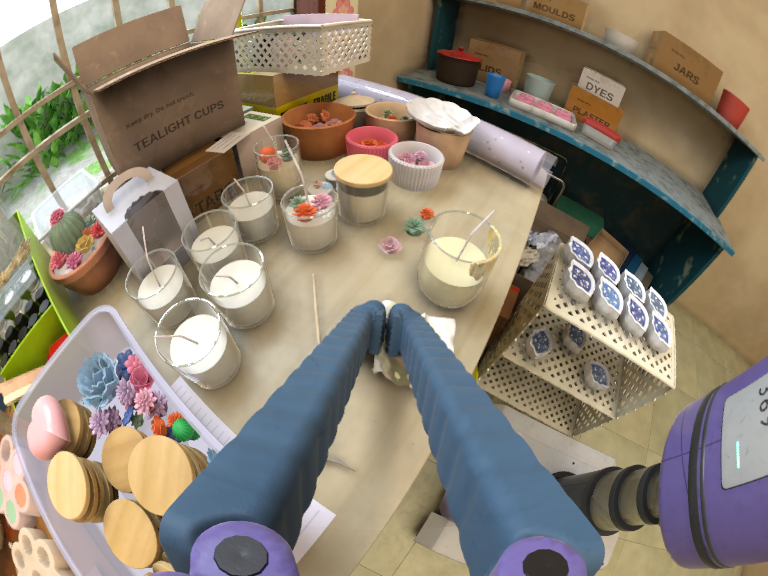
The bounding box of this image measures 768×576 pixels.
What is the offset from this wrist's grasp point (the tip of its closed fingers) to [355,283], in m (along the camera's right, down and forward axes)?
(-0.035, -0.044, 0.058)

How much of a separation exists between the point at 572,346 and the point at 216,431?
90.0 centimetres

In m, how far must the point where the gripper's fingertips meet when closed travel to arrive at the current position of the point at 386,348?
0.02

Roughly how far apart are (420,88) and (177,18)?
1.10 metres

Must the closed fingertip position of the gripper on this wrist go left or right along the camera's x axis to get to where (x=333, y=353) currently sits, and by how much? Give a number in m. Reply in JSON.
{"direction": "left", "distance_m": 0.028}

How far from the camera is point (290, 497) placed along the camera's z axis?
0.06 m

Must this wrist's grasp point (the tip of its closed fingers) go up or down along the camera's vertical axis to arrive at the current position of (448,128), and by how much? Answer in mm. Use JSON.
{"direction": "up", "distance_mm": 298}

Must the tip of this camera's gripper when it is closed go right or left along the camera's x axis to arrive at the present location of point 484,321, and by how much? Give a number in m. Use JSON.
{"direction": "right", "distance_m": 0.114}

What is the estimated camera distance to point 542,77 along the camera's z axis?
3.520 ft

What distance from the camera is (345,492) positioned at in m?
0.22

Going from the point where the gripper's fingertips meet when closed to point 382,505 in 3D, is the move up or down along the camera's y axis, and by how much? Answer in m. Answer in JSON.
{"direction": "down", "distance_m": 0.148}

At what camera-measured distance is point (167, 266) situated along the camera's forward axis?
0.988 feet

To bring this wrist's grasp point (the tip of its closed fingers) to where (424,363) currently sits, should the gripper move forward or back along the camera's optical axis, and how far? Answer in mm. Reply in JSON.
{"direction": "back", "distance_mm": 134}

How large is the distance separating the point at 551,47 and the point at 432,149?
48.74 inches

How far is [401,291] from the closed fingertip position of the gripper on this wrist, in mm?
68

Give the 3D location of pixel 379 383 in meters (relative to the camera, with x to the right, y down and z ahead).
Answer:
(-0.004, 0.092, 0.289)

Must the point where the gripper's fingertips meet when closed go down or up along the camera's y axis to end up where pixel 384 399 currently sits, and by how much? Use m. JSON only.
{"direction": "down", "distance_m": 0.067}

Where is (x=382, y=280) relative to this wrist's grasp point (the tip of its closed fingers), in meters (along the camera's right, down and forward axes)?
(-0.004, -0.047, 0.063)

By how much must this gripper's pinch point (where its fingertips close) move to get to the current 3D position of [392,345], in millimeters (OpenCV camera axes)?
(6, 12, -33)

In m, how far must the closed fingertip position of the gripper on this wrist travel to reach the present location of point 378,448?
0.12
